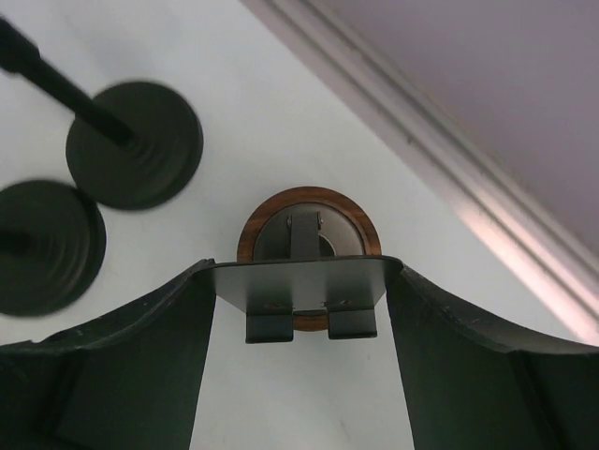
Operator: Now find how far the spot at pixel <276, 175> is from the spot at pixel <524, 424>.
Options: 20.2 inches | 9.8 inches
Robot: 9.8 inches
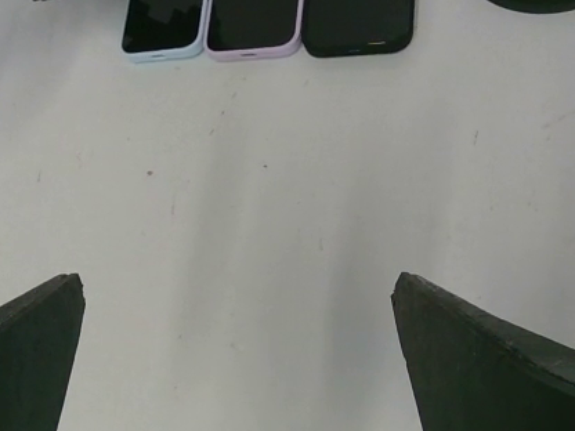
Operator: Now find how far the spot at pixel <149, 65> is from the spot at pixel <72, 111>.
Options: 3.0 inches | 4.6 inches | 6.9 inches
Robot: 3.0 inches
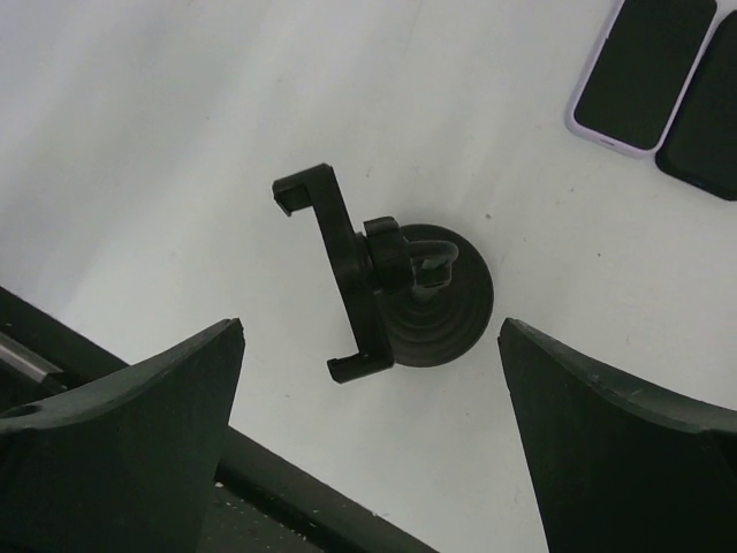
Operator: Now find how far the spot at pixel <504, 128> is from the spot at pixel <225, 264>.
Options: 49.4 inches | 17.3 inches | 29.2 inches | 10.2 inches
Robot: 10.2 inches
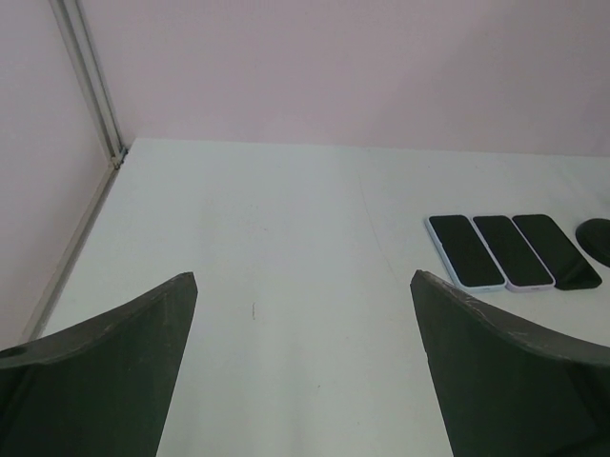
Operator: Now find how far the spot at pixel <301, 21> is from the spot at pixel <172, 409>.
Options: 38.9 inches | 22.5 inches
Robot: 22.5 inches
